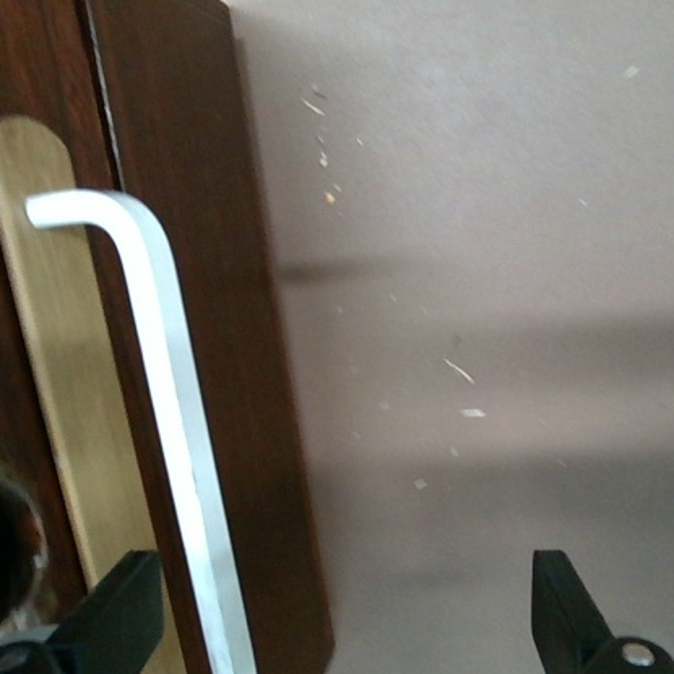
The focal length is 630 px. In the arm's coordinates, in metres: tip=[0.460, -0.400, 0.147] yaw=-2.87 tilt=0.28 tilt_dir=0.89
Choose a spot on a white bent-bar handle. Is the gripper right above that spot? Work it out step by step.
White bent-bar handle: pixel (120, 215)
Where the gripper would land: (439, 385)
Error right in the image ≈ -0.058 m
Error up in the image ≈ 0.092 m
Image right, in the arm's axes = (cos(yaw), sin(yaw)) = (cos(-2.87), sin(-2.87)) = (-0.963, -0.268)
Image up, in the arm's axes = (-sin(yaw), cos(yaw)) = (0.268, -0.963)
Move = error right × image right + error up × image up = -0.058 × (-0.963, -0.268) + 0.092 × (0.268, -0.963) = (0.081, -0.073) m
New position = tip + move = (0.460, -0.400) + (0.081, -0.073) = (0.541, -0.473) m
Length of the move = √(0.081² + (-0.073)²) = 0.109 m
Lined up (within 0.02 m)? 0.109 ≥ 0.02, so no
